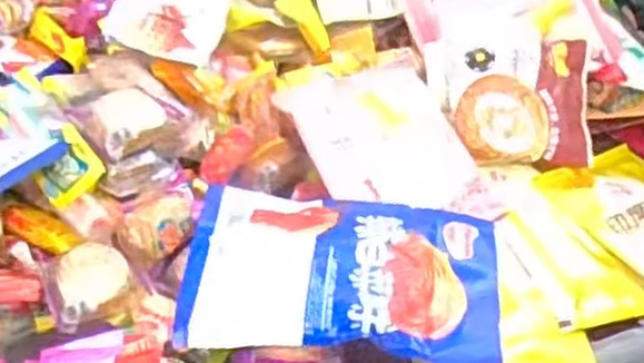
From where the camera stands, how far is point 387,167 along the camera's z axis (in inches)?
21.13

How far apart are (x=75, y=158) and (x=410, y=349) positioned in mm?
220

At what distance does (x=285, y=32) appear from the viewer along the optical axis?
619 millimetres

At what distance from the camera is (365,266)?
0.47 metres

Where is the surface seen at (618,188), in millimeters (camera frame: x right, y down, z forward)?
(202, 5, 584)

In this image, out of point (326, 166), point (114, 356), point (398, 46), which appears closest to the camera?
point (114, 356)

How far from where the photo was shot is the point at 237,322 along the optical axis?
452 millimetres

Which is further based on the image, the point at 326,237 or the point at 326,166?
the point at 326,166

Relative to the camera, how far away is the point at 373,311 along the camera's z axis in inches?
17.49

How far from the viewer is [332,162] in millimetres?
528

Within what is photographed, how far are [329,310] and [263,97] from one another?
6.83 inches

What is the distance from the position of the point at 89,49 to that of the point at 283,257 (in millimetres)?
255

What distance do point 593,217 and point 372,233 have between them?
0.538ft

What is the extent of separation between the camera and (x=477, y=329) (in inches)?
17.85

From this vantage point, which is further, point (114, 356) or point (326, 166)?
point (326, 166)

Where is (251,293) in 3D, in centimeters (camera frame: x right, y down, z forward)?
(-3.9, 6.3, 46.1)

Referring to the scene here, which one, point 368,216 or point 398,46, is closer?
point 368,216

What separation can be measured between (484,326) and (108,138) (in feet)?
0.79

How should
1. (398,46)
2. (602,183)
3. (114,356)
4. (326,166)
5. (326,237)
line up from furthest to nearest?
(398,46), (602,183), (326,166), (326,237), (114,356)

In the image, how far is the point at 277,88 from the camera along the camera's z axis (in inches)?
22.34

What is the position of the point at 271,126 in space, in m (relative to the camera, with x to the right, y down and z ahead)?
(-0.033, -0.036, 0.550)

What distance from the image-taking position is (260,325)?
1.477 ft

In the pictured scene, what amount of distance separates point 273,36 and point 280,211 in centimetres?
16.9
